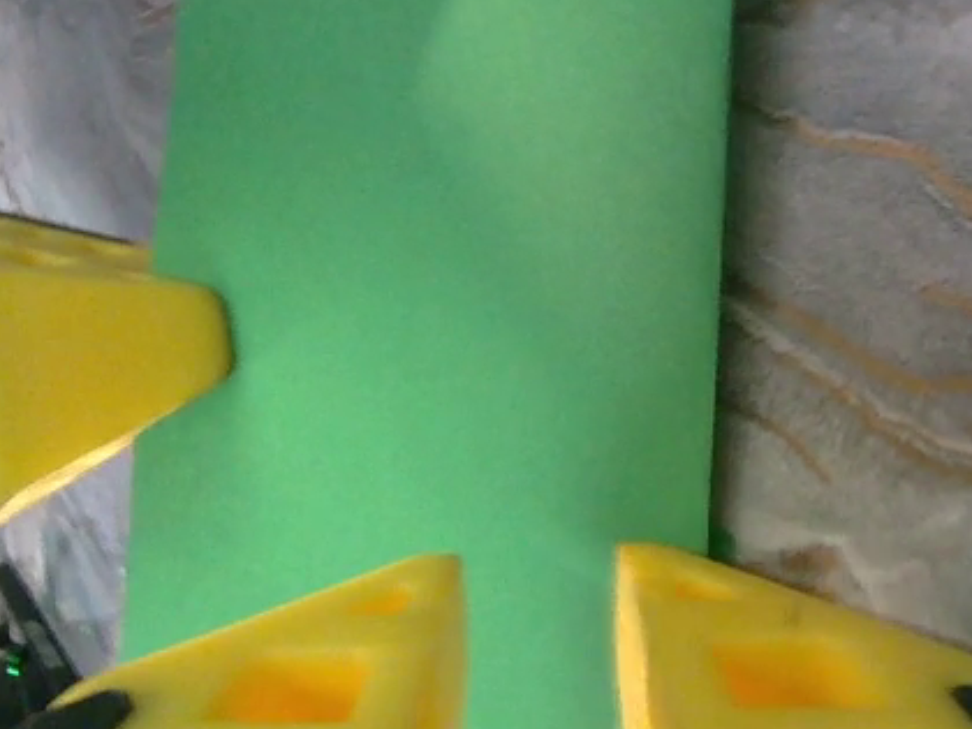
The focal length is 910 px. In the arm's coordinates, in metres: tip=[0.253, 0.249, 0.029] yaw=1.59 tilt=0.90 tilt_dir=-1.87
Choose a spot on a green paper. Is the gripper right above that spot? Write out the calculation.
Green paper: pixel (443, 181)
Going straight down, the gripper lands at: (609, 559)
Offset right in the image ≈ -0.025 m
Offset up in the image ≈ 0.040 m
Image right, in the arm's axes = (cos(yaw), sin(yaw)) = (cos(1.59), sin(1.59)) = (-0.019, 1.000)
Image up, in the arm's axes = (-sin(yaw), cos(yaw)) = (-1.000, -0.019)
Move = offset right × image right + offset up × image up = -0.025 × (-0.019, 1.000) + 0.040 × (-1.000, -0.019) = (-0.040, -0.026) m
New position = tip + move = (0.253, 0.249) + (-0.040, -0.026) = (0.213, 0.223) m
Length of the move = √((-0.040)² + (-0.026)²) = 0.048 m
Lined up (within 0.02 m)? 0.048 ≥ 0.02, so no
